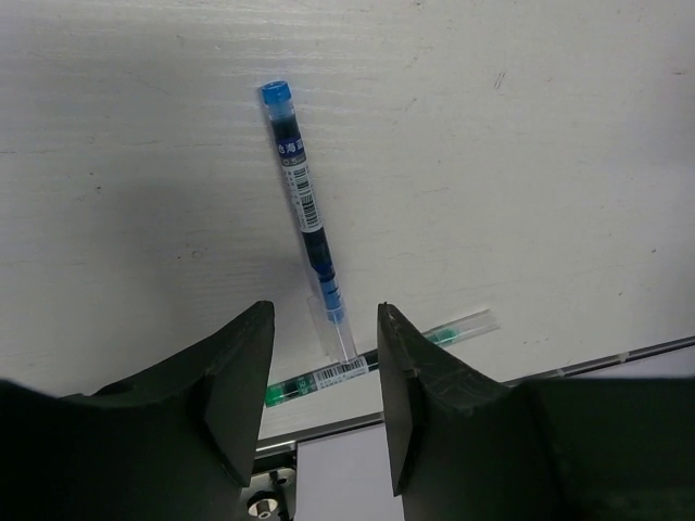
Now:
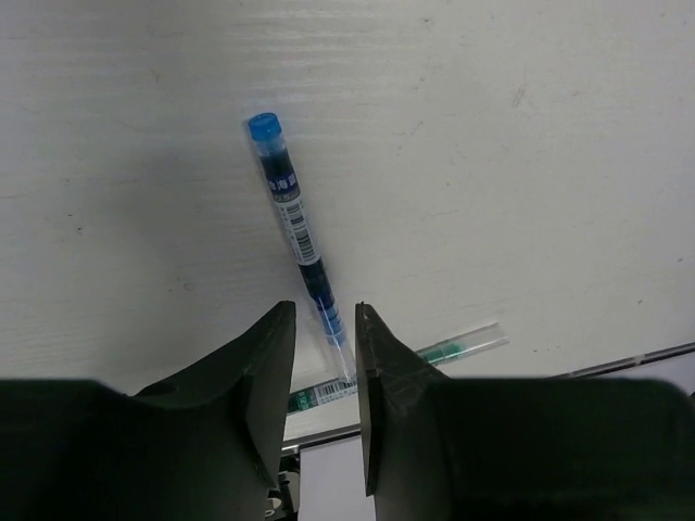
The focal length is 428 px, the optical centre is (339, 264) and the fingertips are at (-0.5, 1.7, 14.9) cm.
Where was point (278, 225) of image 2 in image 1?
[284, 193]
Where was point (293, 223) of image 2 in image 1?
[299, 187]
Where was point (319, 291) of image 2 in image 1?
[321, 262]
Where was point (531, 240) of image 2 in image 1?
[517, 223]
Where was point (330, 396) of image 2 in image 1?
[329, 380]
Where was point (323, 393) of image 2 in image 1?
[322, 377]
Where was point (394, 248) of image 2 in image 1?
[391, 223]
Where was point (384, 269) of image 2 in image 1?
[382, 245]
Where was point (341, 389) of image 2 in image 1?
[340, 372]
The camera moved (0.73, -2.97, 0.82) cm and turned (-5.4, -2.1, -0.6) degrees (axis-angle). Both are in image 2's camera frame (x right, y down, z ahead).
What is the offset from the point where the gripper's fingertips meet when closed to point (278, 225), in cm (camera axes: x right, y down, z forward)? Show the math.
Same point in image 1: (284, 193)
Lens distortion: small
Corrected for the turn = (284, 193) rotated by (5.4, 2.1, 0.6) degrees = (300, 151)
Shift in y = 151 - 225 = -74 px
Pixels from centre = 151 - 264 = -113 px
Depth = (focal length * move down - pixels from centre * move ahead) / shift = (428 * (-2.97) - (-113) * 0.82) / (-74) = (-1271.16 - (-92.66)) / (-74) = -1178.5 / (-74) = 15.9 cm
Right of the camera = (x - centre x) * depth / focal length = (278 - 339) * 15.9 / 428 = -2.3 cm
Down from the camera = (y - centre y) * depth / focal length = (225 - 264) * 15.9 / 428 = -1.4 cm
From the fingertips = (right, down, depth) - fingertips = (-2.3, -1.4, 15.9) - (-0.5, 1.7, 14.9) = (-1.8, -3.1, 1.0) cm
Would the fingertips close on that exact spot? no
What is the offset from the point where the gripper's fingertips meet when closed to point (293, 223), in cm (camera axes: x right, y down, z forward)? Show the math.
Same point in image 1: (299, 187)
Lens distortion: small
Corrected for the turn = (299, 187) rotated by (5.4, 2.1, 0.6) degrees = (315, 144)
Shift in y = 144 - 223 = -79 px
Pixels from centre = 144 - 264 = -120 px
Depth = (focal length * move down - pixels from centre * move ahead) / shift = (428 * (-2.97) - (-120) * 0.82) / (-79) = (-1271.16 - (-98.4)) / (-79) = -1172.76 / (-79) = 14.8 cm
Right of the camera = (x - centre x) * depth / focal length = (293 - 339) * 14.8 / 428 = -1.6 cm
Down from the camera = (y - centre y) * depth / focal length = (223 - 264) * 14.8 / 428 = -1.4 cm
From the fingertips = (right, down, depth) - fingertips = (-1.6, -1.4, 14.8) - (-0.5, 1.7, 14.9) = (-1.1, -3.1, -0.1) cm
Would the fingertips close on that exact spot? no
